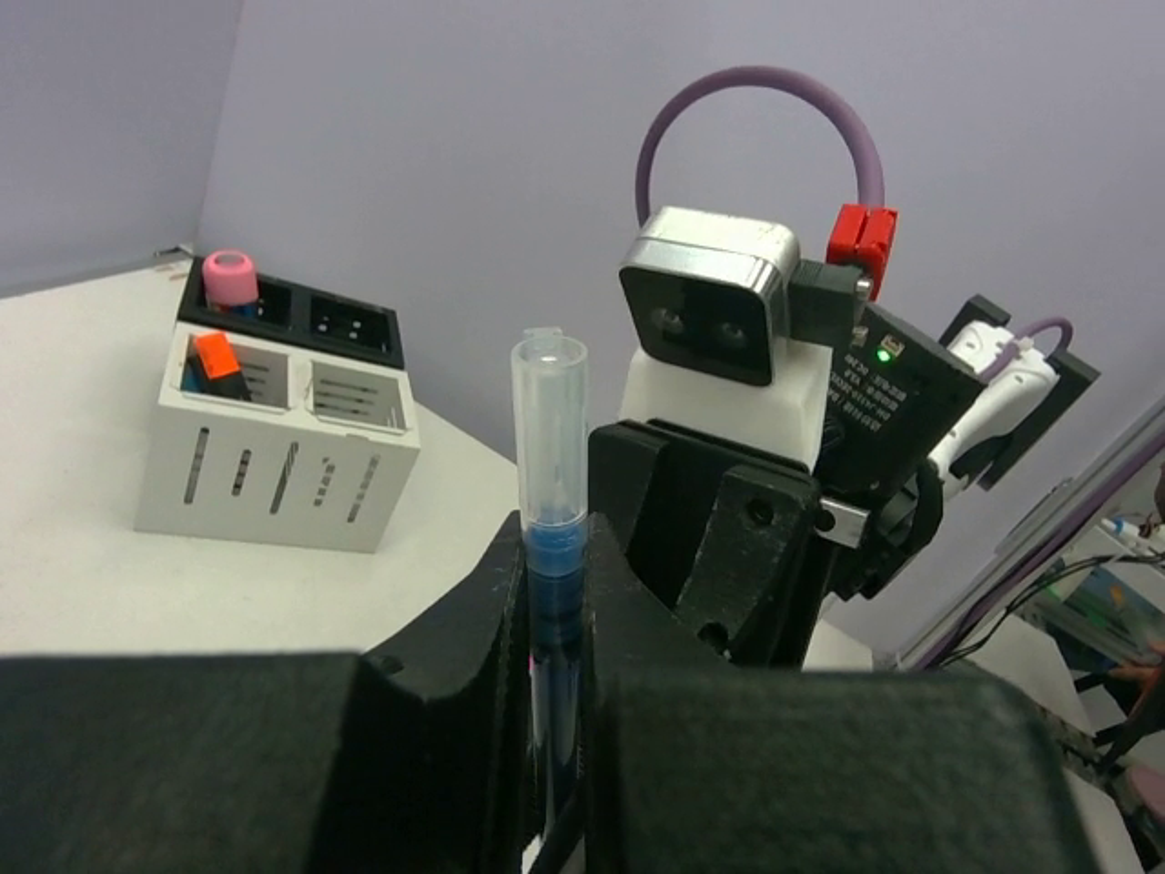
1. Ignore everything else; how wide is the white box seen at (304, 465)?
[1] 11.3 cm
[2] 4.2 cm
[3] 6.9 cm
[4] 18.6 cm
4
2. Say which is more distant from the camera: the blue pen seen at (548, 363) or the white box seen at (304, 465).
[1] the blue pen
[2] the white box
2
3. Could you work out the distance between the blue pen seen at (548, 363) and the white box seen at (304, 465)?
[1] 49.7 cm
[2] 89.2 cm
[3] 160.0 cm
1
